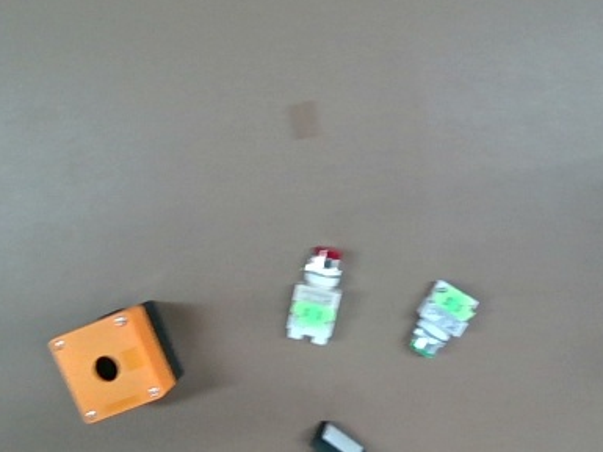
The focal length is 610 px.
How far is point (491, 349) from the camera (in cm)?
54.9
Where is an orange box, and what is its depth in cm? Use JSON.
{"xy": [118, 363], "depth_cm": 49.9}
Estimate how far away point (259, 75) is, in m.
0.514
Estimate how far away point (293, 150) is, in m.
0.524
